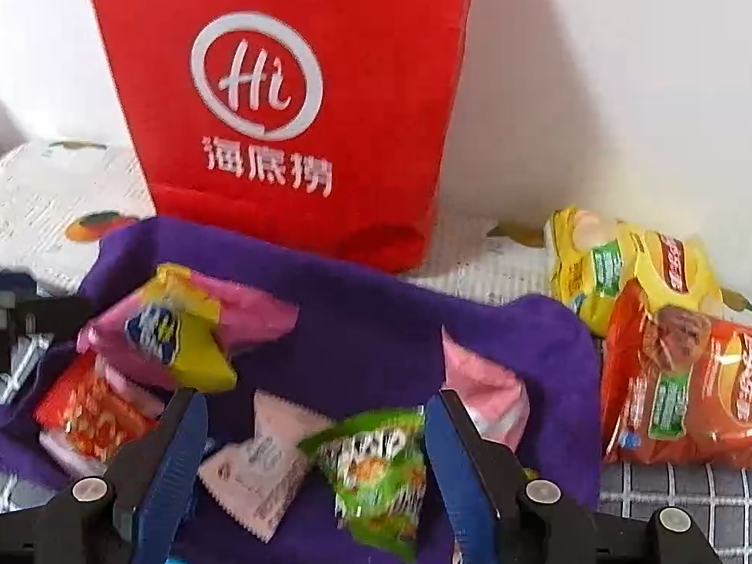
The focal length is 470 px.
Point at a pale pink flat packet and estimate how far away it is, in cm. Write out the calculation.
Location: (262, 462)
Endpoints: (232, 444), (301, 483)
Size in the image = √((301 − 232)² + (483 − 444)²) = 79 px
Real size ≈ 4.2 cm
Depth = focal length × real size / size in the image = 470 × 4.2 / 79 = 25.0 cm
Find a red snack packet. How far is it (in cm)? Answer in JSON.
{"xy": [93, 416], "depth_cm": 23.1}
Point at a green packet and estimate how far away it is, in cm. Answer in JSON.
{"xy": [377, 470], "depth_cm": 20.5}
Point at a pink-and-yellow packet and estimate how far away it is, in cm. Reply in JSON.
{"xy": [185, 324], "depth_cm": 25.6}
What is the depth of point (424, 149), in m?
0.26
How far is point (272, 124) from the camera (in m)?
0.28
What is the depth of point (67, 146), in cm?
48.4
